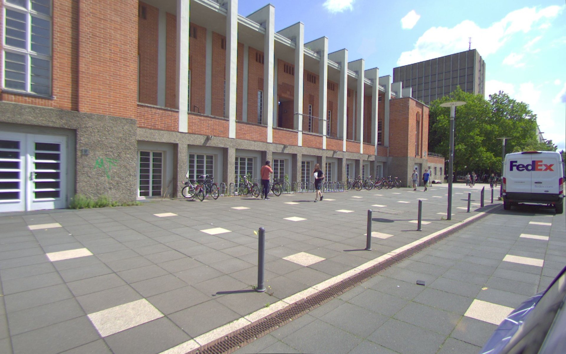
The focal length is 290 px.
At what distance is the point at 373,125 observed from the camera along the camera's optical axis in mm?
29084

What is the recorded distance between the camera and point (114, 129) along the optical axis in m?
10.3

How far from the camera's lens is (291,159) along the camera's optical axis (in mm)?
20764

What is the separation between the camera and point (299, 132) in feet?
67.5

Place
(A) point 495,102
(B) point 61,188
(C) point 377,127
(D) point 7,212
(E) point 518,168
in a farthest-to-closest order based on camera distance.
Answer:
(A) point 495,102 > (C) point 377,127 > (E) point 518,168 > (B) point 61,188 > (D) point 7,212

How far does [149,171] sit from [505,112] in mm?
67448

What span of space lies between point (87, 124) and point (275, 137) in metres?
11.0

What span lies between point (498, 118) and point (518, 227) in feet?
212

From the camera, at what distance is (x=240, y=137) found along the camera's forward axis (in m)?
16.9

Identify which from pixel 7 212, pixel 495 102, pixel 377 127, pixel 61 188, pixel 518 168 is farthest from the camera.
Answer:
pixel 495 102

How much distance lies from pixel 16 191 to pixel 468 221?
46.4 ft

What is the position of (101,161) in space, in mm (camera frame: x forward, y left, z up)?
(10010, 6063, 409)

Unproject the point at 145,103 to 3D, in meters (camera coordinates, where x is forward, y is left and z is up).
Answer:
(13.00, 5.96, 2.99)

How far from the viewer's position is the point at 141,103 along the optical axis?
42.2 feet

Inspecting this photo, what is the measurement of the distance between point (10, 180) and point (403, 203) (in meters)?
15.2

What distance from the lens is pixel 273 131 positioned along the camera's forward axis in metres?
18.8

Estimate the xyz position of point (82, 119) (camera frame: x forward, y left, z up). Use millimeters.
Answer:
(9593, 6450, 1697)

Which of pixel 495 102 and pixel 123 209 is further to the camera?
pixel 495 102

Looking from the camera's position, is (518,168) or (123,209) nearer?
(123,209)

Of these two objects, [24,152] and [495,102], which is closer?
[24,152]

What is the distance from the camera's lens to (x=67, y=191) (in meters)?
9.61

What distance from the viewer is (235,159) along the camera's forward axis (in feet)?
56.9

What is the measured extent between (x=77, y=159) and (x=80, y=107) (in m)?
1.64
